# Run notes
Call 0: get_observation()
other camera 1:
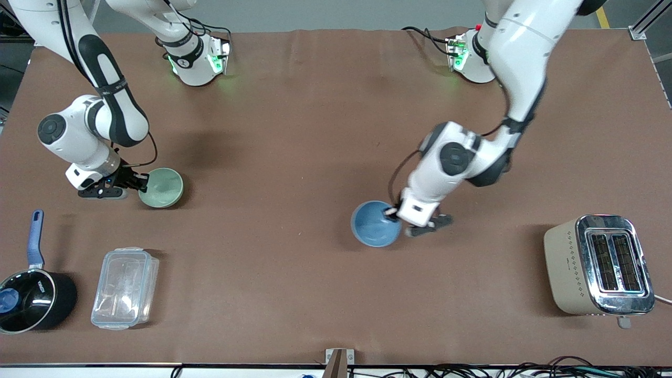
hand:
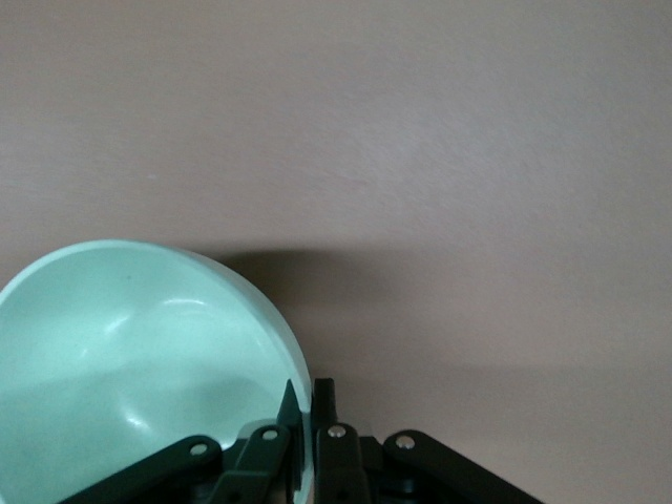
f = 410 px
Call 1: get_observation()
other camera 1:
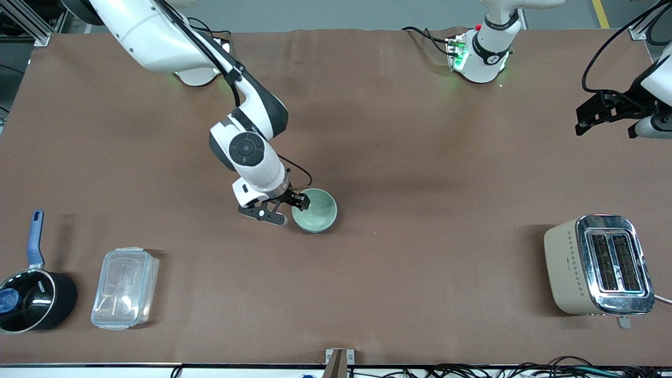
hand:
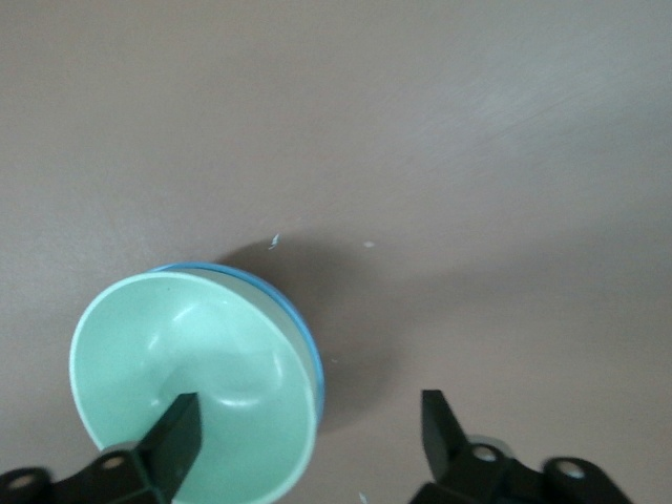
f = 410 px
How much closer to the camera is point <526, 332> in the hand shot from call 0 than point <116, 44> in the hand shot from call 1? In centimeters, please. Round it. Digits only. 6
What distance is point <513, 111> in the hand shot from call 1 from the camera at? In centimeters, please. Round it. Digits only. 24
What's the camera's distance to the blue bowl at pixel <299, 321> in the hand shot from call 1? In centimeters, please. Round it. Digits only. 22
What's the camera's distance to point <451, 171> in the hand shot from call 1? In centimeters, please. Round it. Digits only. 25
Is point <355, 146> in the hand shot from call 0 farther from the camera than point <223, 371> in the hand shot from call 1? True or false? False
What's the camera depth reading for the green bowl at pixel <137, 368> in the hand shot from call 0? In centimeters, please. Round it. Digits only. 18
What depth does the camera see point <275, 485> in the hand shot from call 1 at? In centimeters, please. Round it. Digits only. 19
